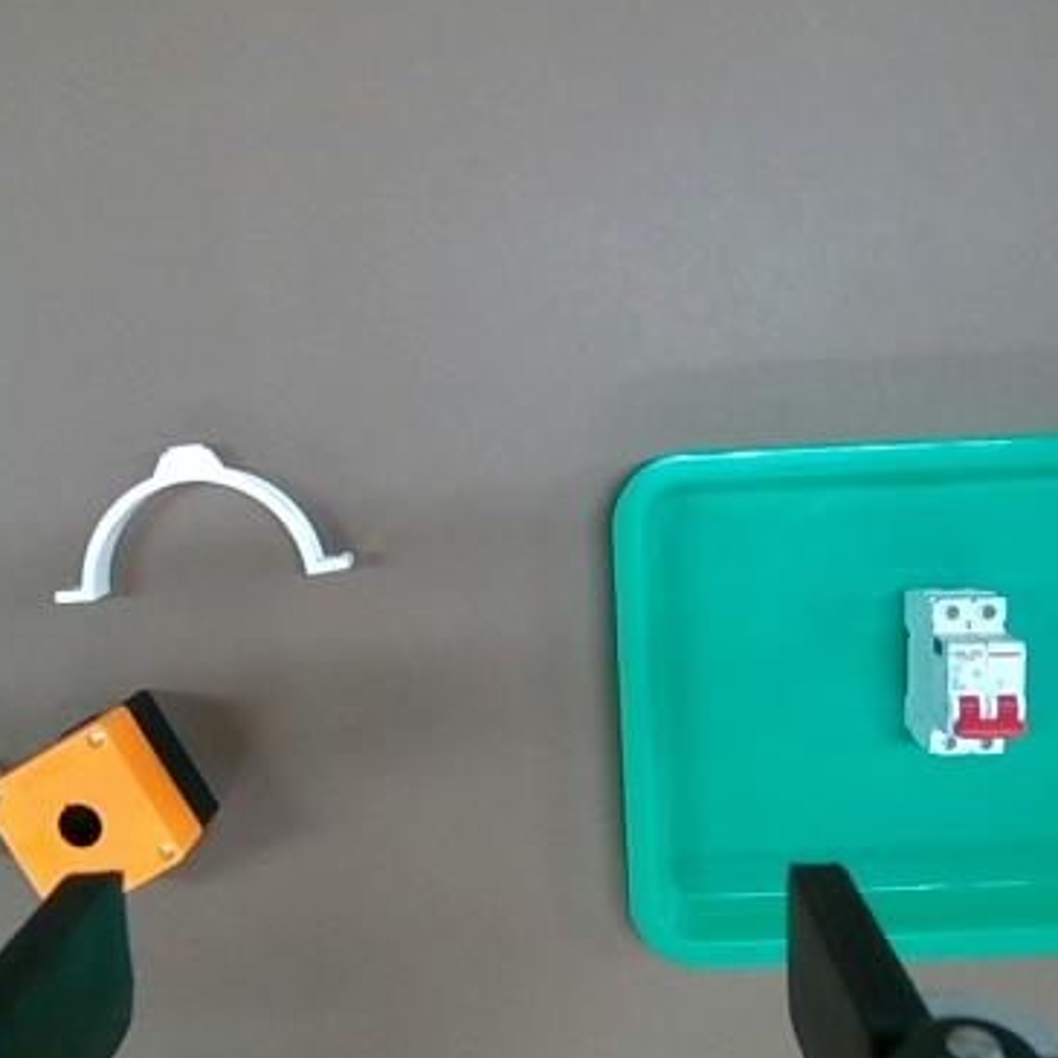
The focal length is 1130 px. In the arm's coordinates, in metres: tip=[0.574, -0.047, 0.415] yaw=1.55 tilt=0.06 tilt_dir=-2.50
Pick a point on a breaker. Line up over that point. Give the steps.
Breaker: pixel (966, 665)
Where the gripper would land: (534, 541)
Offset right in the picture ≈ 0.201 m
Offset up in the picture ≈ -0.052 m
Picture right, in the arm's axes = (cos(yaw), sin(yaw)) = (cos(1.55), sin(1.55)) = (0.021, 1.000)
Picture up, in the arm's axes = (-sin(yaw), cos(yaw)) = (-1.000, 0.021)
Move = offset right × picture right + offset up × picture up = 0.201 × (0.021, 1.000) + (-0.052) × (-1.000, 0.021) = (0.056, 0.200) m
Target = tip + move = (0.574, -0.047) + (0.056, 0.200) = (0.630, 0.153) m
Distance to move = √(0.056² + 0.200²) = 0.208 m
Lined up already (within 0.02 m)? 0.208 ≥ 0.02, so no
